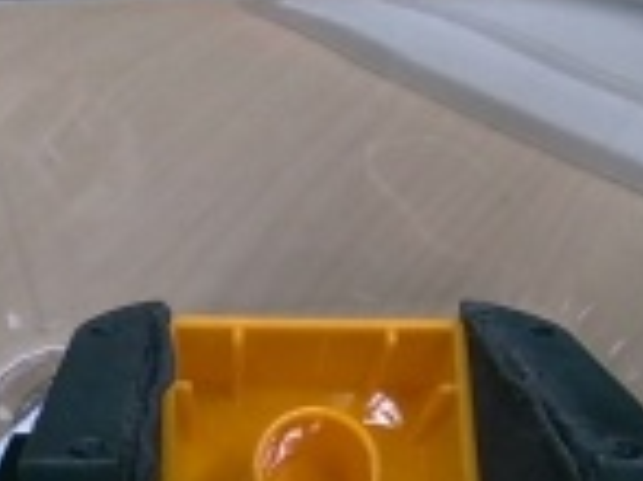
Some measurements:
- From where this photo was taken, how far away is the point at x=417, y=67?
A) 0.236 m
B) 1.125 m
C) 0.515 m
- A
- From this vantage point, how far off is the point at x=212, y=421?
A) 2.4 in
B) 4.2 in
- B
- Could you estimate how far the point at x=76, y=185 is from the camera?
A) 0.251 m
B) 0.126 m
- A
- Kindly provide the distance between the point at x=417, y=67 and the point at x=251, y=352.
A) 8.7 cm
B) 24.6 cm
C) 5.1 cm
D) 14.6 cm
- D
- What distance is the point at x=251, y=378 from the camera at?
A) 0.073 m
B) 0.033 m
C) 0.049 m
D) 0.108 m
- D
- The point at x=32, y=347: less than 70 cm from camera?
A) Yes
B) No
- A
